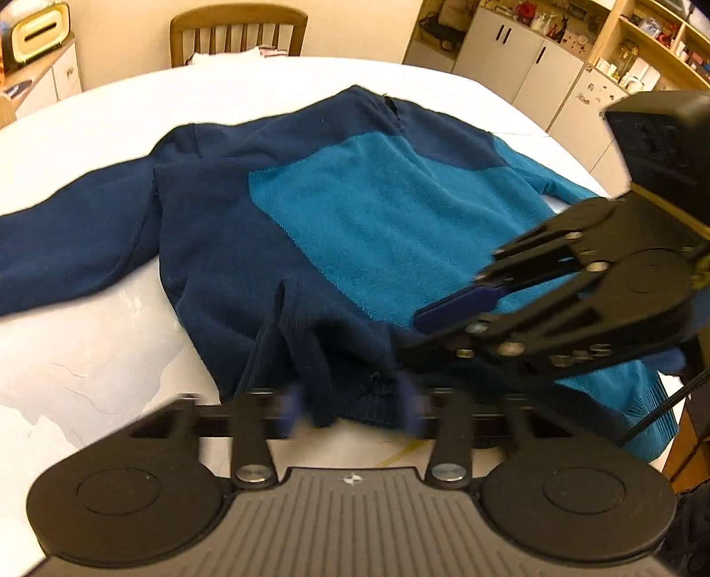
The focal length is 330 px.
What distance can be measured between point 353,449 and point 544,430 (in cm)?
10.9

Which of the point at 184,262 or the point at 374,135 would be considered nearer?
the point at 184,262

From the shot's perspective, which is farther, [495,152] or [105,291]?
[495,152]

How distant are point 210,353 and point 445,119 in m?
0.395

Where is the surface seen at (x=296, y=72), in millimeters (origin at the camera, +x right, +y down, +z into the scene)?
(-84, -341, 423)

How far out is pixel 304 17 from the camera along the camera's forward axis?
0.776m

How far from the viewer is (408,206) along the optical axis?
0.271m

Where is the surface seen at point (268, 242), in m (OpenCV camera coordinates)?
(-0.055, -0.035, 0.215)

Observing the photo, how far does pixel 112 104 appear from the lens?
305 mm

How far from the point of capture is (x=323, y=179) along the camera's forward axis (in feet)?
0.844

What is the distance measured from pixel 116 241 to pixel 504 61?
271.3 cm

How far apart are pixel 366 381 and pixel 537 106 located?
8.175 ft

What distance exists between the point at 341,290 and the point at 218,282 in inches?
3.01

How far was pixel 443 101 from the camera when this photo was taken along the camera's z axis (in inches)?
18.89

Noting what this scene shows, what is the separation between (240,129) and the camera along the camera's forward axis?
283 mm

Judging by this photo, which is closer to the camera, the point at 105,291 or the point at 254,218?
the point at 105,291

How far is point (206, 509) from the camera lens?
0.047m

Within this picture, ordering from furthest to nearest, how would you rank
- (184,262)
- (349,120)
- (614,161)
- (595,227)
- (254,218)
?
(614,161) → (349,120) → (254,218) → (184,262) → (595,227)

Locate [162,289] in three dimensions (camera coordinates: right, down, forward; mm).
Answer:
(-116, -3, 181)

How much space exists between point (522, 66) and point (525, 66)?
0.027m

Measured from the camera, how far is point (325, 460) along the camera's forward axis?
0.153 meters

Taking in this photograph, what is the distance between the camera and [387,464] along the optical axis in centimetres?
15.9

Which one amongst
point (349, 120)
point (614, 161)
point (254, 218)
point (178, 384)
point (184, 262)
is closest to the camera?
point (178, 384)
